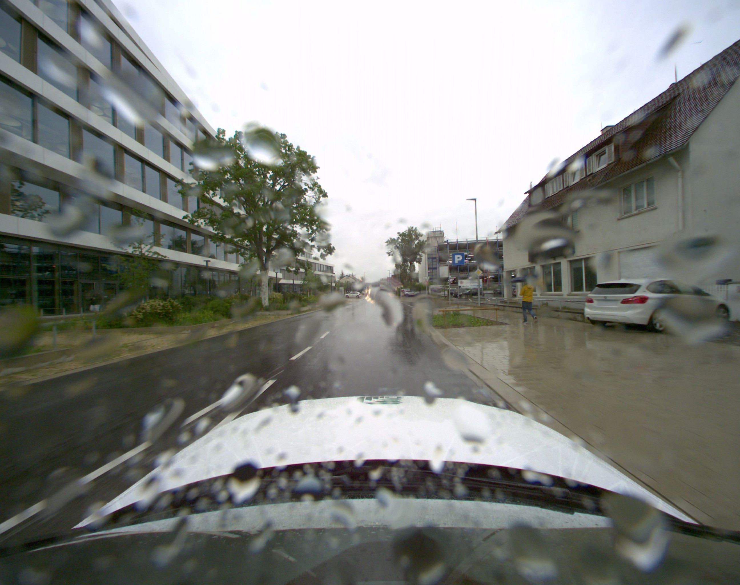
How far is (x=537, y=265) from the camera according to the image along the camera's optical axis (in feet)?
65.2

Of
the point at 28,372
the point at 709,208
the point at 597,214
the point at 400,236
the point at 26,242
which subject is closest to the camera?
the point at 28,372

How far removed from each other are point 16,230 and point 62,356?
1875cm

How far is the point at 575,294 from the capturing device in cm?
1620

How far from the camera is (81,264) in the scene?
30014 mm

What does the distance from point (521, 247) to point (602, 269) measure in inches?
322

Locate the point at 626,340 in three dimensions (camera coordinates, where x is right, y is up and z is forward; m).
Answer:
(7.45, -1.44, 8.22)

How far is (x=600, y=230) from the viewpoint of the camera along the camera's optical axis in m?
14.3

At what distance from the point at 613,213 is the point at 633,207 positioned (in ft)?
2.97

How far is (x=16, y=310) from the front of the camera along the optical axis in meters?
24.1

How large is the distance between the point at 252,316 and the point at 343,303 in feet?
76.3

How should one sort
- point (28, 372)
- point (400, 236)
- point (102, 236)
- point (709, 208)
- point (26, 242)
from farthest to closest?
point (400, 236)
point (102, 236)
point (26, 242)
point (709, 208)
point (28, 372)

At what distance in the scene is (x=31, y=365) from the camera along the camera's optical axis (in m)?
5.70

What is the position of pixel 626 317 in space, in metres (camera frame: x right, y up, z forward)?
(7.29, -0.77, 8.04)

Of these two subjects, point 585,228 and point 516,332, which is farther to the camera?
point 585,228

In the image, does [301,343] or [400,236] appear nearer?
[301,343]

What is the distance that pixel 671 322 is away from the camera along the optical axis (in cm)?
809

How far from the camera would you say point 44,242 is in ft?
62.3

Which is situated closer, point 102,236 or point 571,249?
point 571,249

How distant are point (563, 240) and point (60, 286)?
34425 mm

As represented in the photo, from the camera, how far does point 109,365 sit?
6.15 metres

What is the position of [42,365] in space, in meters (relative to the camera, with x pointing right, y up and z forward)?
(-7.09, -1.56, 5.89)

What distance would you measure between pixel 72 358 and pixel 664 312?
15.6 m
